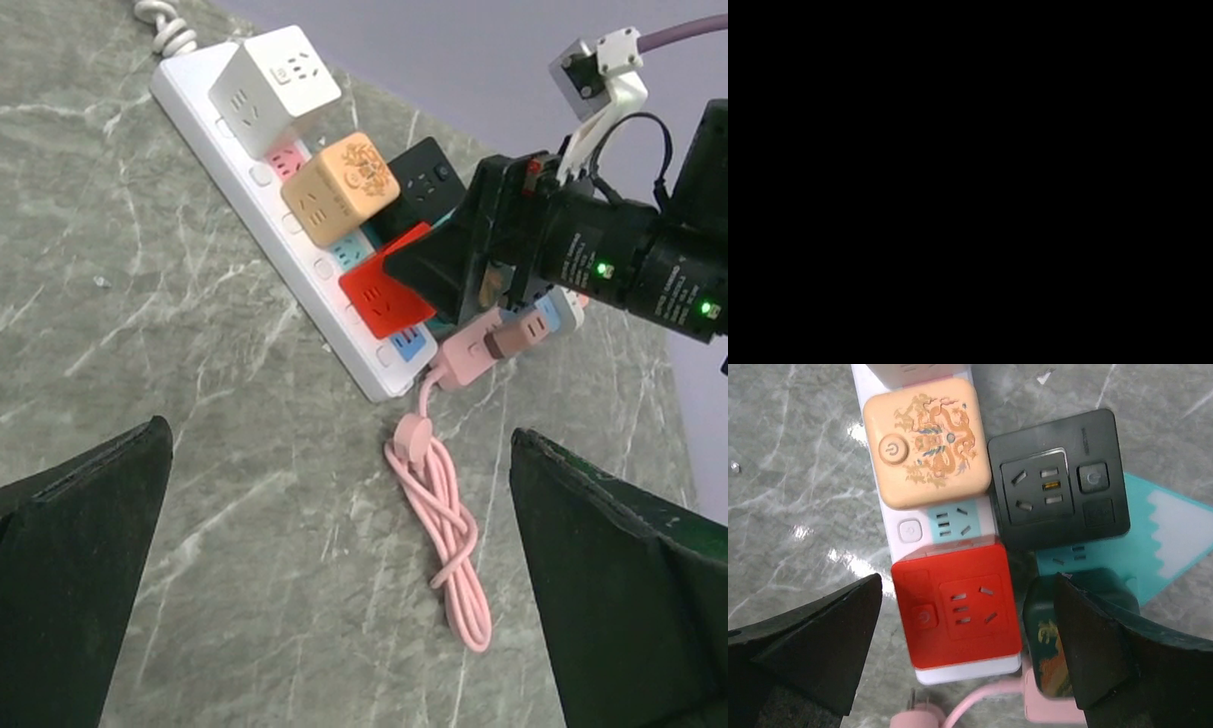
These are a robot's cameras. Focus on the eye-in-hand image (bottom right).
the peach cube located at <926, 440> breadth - 5.5 cm
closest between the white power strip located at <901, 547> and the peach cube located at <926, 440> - The peach cube
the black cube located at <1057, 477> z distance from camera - 13.8 cm
